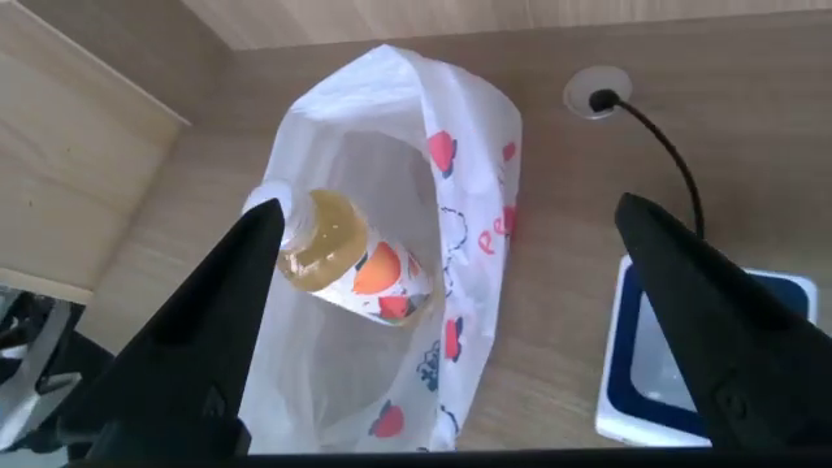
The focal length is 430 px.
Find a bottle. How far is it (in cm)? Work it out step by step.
Location: (330, 254)
Edge pixels: (304, 290), (364, 217)
Size in pixels = sqrt((364 - 304)^2 + (290 - 217)^2) = 94 px
Actual size: about 6.0 cm
Distance from the camera = focal length * actual size / size in pixels = 430 * 6.0 / 94 = 27.4 cm
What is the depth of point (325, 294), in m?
0.280
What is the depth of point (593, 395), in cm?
29.3
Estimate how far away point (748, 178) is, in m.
0.309
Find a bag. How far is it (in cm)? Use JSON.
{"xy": [454, 169], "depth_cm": 28.8}
